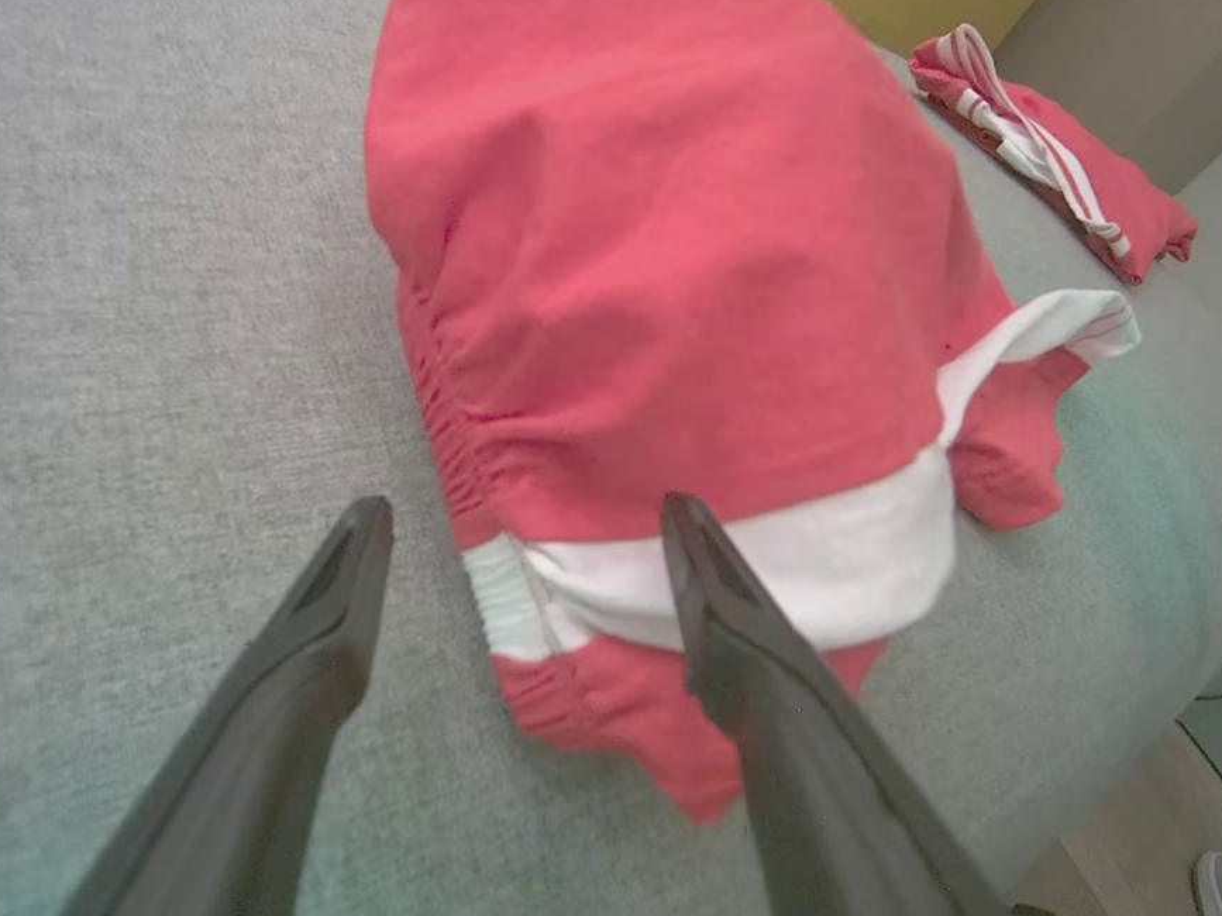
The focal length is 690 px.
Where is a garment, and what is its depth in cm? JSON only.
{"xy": [661, 233], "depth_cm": 10.5}
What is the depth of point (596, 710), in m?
0.107
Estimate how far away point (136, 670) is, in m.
0.101
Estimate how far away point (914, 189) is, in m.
0.119
